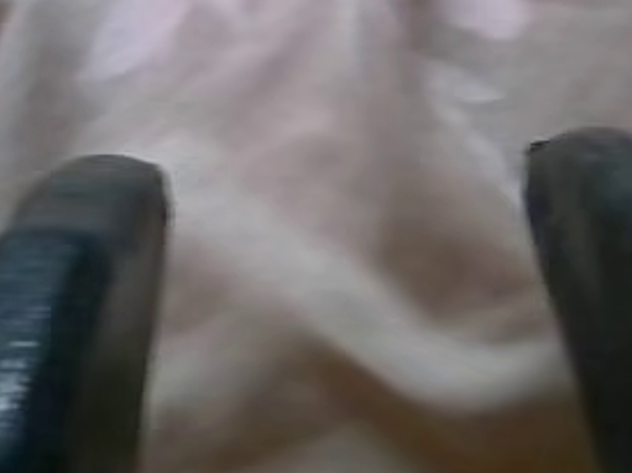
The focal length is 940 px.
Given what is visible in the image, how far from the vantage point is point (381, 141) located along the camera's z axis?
170mm

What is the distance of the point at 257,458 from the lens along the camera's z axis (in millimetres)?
170

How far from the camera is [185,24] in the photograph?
192 millimetres

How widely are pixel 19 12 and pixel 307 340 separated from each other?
0.098m

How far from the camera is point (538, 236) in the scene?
0.108 metres

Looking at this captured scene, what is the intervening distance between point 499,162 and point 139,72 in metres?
0.077

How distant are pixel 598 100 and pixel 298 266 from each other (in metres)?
0.061

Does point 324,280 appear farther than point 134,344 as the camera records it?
Yes

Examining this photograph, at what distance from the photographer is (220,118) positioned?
0.599 feet

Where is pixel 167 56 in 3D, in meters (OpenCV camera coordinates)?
(-0.031, -0.037, 0.191)

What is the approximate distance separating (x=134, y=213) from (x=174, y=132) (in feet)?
0.333

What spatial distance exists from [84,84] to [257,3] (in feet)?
0.130

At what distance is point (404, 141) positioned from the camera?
16.9cm

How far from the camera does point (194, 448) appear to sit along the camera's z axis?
0.564 ft

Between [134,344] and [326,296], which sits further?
[326,296]

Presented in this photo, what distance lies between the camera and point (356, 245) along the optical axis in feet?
0.547

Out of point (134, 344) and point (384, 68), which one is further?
point (384, 68)

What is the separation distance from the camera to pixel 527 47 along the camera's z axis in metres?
0.167

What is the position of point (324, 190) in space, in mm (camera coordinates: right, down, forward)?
(2, -9, 171)

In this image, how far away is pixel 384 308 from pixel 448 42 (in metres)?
0.051

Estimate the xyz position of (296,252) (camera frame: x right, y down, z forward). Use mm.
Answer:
(-3, 3, 170)
